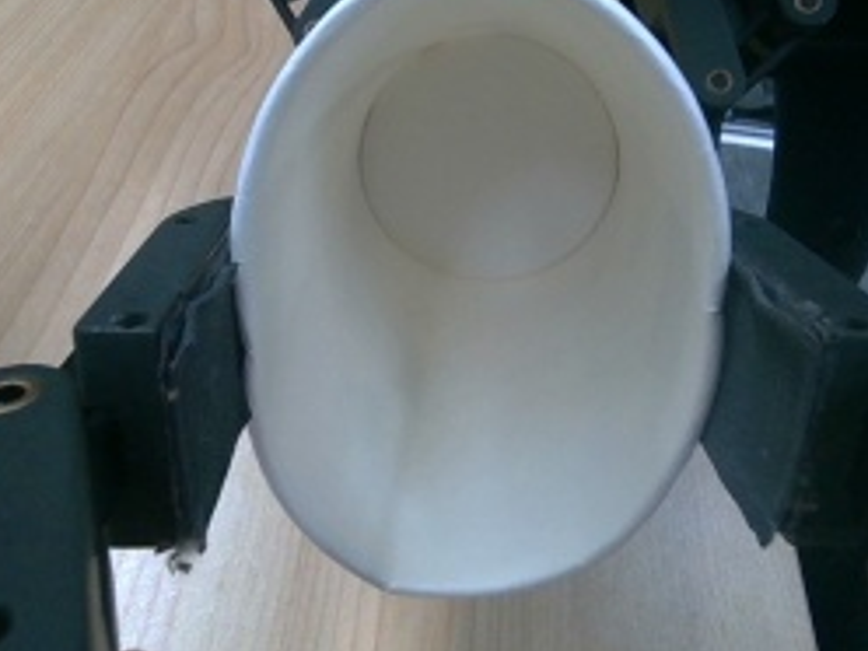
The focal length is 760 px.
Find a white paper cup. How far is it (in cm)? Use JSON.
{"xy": [481, 204], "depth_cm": 15.2}
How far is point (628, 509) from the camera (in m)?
0.095
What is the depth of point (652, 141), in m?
0.106
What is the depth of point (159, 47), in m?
0.328
